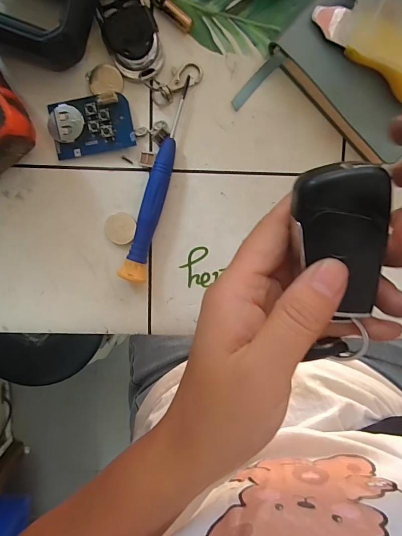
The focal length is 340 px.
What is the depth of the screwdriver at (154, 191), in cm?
19.8
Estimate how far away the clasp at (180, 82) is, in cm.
19.8
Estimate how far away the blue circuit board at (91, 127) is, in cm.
19.9
